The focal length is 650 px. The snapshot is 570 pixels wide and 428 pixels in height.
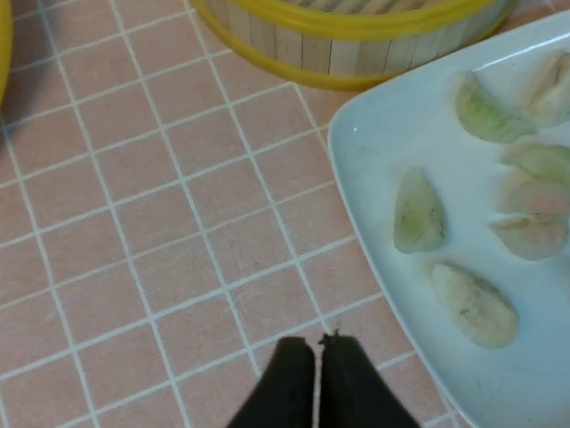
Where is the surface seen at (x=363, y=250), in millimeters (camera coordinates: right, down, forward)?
(47, 22, 387)

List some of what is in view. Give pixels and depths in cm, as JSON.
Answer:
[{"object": "basket wall", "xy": [343, 53], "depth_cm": 40.6}, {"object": "plate", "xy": [559, 381], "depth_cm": 37.2}]

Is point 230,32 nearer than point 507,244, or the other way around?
point 507,244

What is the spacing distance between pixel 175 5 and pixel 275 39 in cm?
9.9

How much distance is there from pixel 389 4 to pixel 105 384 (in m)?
0.295

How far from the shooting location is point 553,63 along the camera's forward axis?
1.409ft

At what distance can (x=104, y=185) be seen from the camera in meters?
0.425

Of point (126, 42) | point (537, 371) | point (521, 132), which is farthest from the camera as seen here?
point (126, 42)

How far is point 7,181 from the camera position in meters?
0.426

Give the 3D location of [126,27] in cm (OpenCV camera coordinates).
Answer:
(-11.0, -13.1, 46.2)

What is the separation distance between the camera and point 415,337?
1.217ft

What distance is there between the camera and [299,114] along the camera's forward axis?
0.441m

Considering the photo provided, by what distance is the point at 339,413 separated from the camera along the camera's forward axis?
0.291 ft

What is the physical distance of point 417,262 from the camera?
1.294 ft

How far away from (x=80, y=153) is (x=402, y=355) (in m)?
0.243

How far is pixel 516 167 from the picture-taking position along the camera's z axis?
0.403 meters

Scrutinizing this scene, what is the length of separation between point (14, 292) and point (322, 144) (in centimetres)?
21.4

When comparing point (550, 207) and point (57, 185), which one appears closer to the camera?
point (550, 207)
